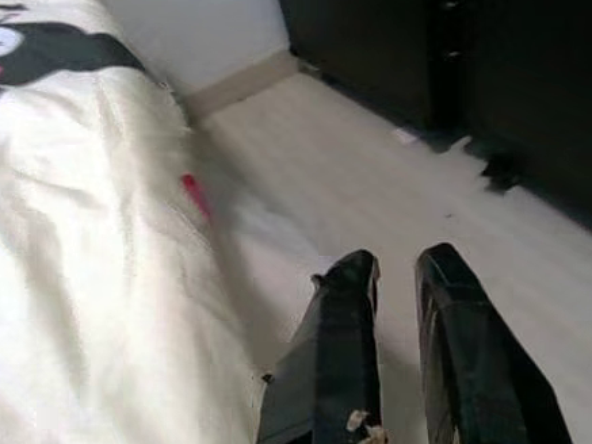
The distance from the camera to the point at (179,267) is 26.4cm.
